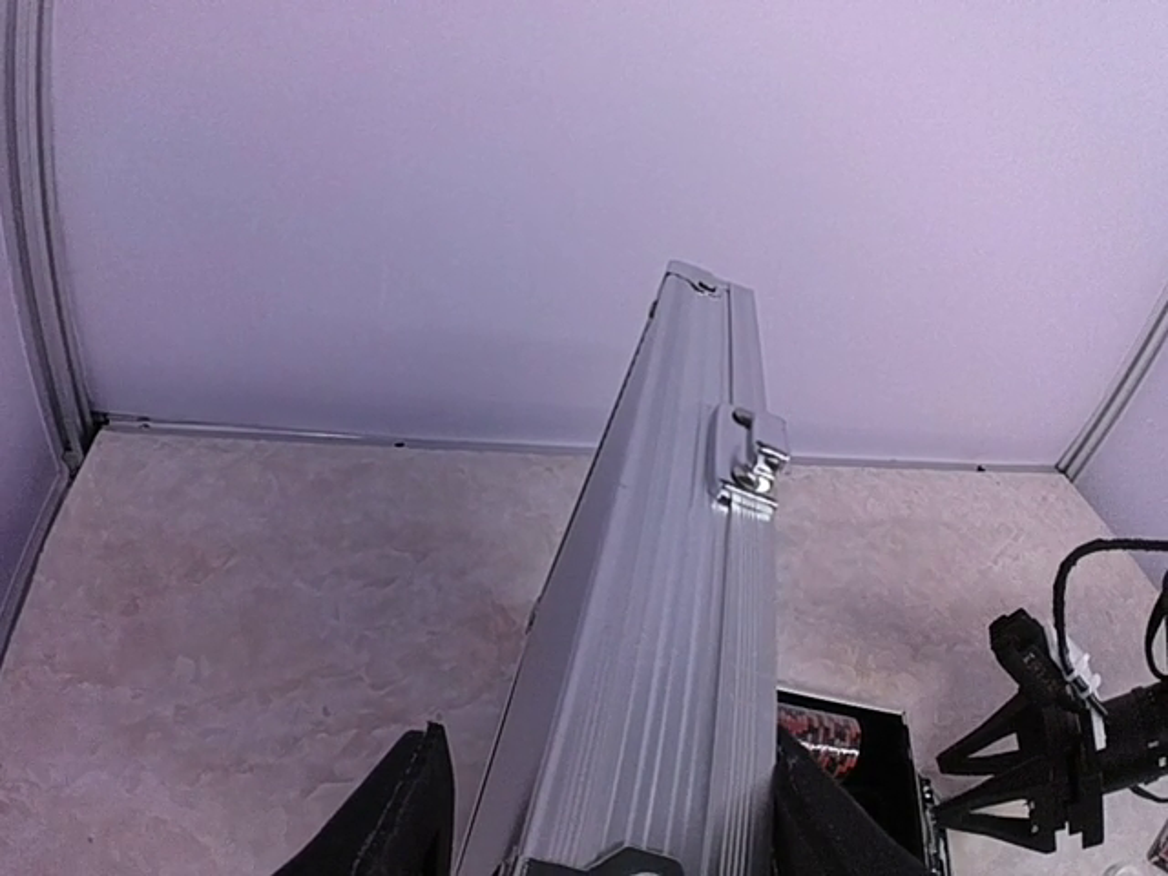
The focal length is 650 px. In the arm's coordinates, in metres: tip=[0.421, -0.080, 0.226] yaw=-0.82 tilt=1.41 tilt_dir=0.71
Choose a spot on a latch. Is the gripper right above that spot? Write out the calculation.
Latch: at (749, 438)
Going straight down, the gripper lands at: (594, 757)
Offset right in the picture ≈ 0.026 m
Offset up in the picture ≈ 0.056 m
Picture right, in the arm's axes = (cos(yaw), sin(yaw)) = (cos(-0.82), sin(-0.82)) = (0.682, -0.731)
Picture up, in the arm's axes = (-sin(yaw), cos(yaw)) = (0.731, 0.682)
Move = offset right × picture right + offset up × picture up = 0.026 × (0.682, -0.731) + 0.056 × (0.731, 0.682) = (0.059, 0.019) m
Goal = tip + move = (0.421, -0.080) + (0.059, 0.019) = (0.480, -0.061) m
Distance to move = √(0.059² + 0.019²) = 0.062 m
Lined up (within 0.02 m)? 0.062 ≥ 0.02, so no
